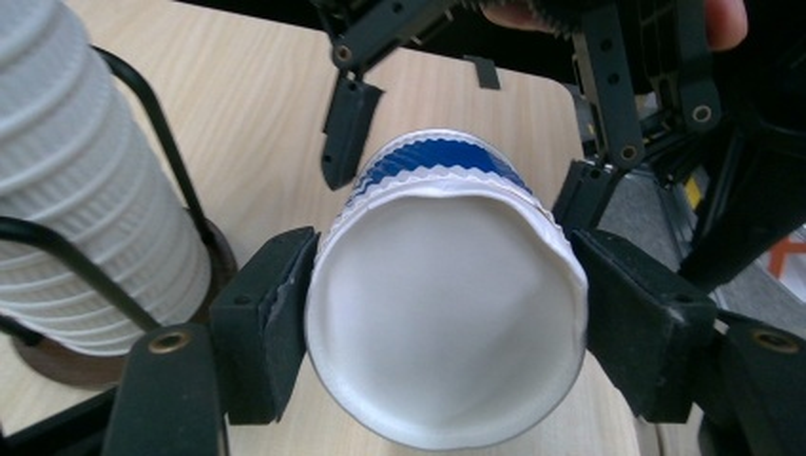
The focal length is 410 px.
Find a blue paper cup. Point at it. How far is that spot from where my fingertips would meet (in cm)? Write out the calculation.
Where the fingertips would meet: pixel (438, 255), depth ≈ 11.4 cm
Blue paper cup: pixel (445, 314), depth ≈ 8.2 cm
Ahead = object depth - fingertip depth = 8.2 - 11.4 = -3.2 cm
Right of the fingertips ≈ -0.1 cm
Down from the fingertips ≈ 1.0 cm
Straight-line distance = √(ahead² + right² + down²) = √((-3.2)² + (-0.1)² + 1.0²) = 3.4 cm
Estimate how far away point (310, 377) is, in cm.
22.0
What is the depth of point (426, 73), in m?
0.39
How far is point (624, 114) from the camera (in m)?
0.13
